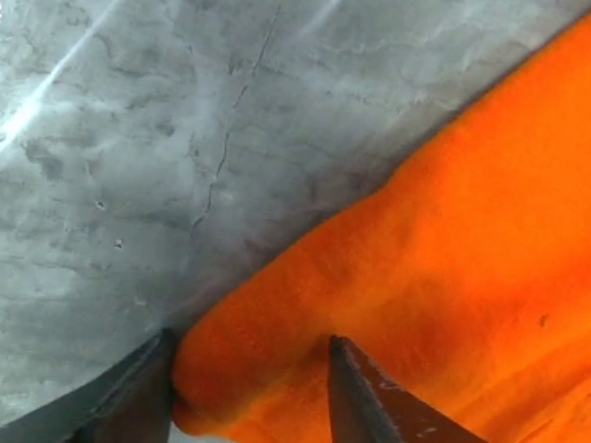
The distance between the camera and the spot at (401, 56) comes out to 12.3 centimeters.
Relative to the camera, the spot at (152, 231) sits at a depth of 13.1 centimeters.
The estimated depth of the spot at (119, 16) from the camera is 10.8 centimeters.
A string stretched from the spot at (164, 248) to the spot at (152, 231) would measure 0.5 centimeters.
